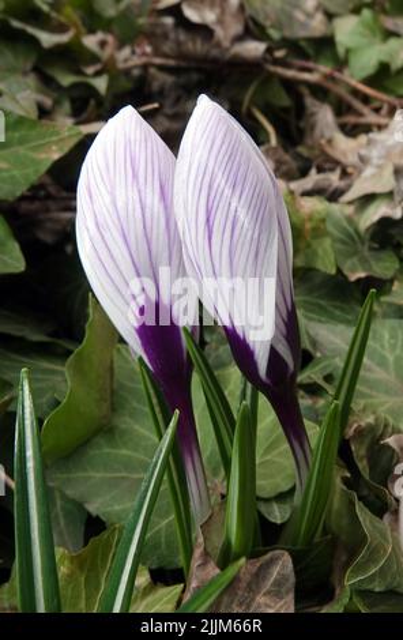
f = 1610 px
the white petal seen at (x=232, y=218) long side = 6cm
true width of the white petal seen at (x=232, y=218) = 2cm
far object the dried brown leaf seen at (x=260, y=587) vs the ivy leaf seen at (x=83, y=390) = the ivy leaf
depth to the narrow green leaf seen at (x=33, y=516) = 34cm
